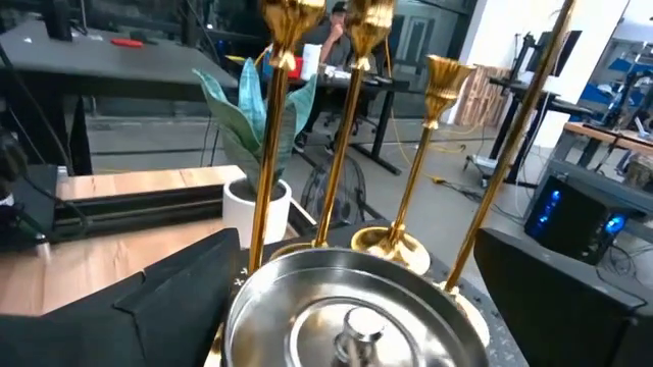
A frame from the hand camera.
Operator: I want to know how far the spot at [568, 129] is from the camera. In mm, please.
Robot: Its depth is about 2310 mm.
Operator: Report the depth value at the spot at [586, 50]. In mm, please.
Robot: 3287 mm, roughly.
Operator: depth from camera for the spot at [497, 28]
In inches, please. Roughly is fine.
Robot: The camera is 159 in from the spot at [497, 28].
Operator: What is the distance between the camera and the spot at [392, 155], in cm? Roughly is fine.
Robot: About 348 cm.
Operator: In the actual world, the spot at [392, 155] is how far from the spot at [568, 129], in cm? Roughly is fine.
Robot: Looks like 157 cm.
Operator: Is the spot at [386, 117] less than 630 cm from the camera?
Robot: Yes.
